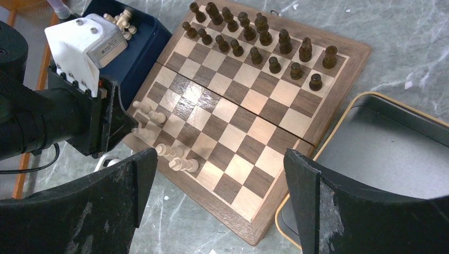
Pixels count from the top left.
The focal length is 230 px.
Right now, the pale yellow-rimmed tray at (x=381, y=143) is 22.5 centimetres from the gripper tips.
